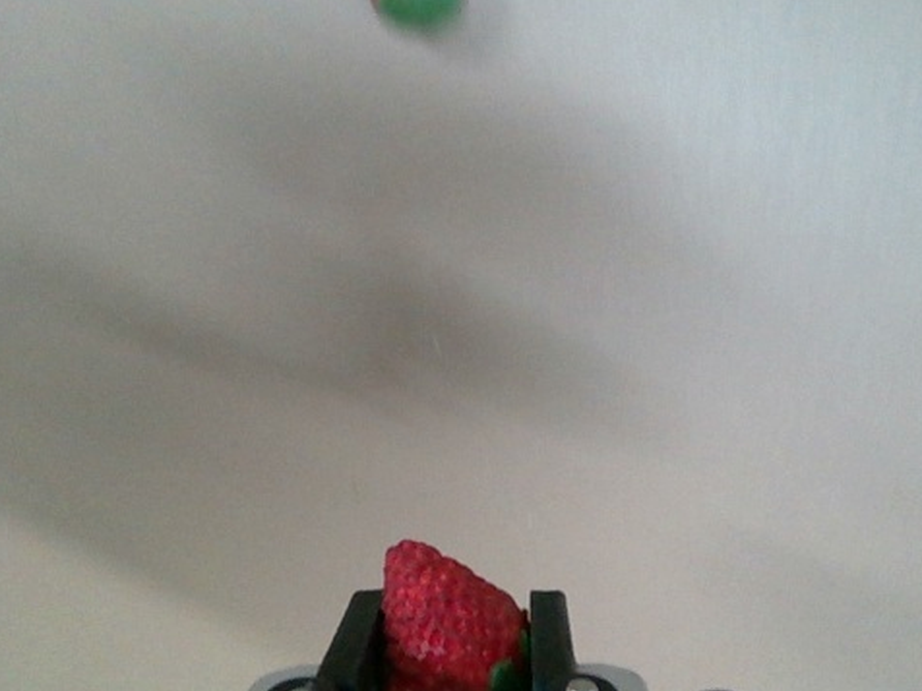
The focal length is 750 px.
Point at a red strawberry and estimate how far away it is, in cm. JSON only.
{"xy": [458, 633], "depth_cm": 13.7}
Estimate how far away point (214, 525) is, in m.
0.324
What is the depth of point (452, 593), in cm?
14.3
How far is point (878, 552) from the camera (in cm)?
29.2
